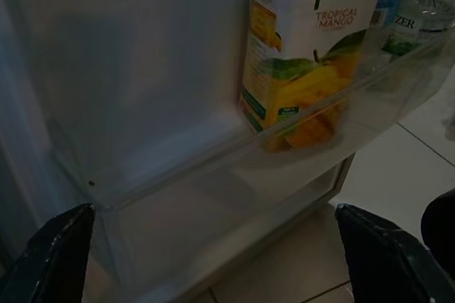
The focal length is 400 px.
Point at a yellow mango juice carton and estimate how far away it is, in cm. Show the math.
Location: (307, 38)
Edges: (249, 20), (365, 33)
Size in pixels = √((365 - 249)² + (33 - 20)²) = 117 px
Actual size ≈ 8.5 cm
Distance = focal length × actual size / size in pixels = 400 × 8.5 / 117 = 29.1 cm
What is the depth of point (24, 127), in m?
0.217
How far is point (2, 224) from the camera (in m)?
0.278
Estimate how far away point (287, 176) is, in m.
0.360
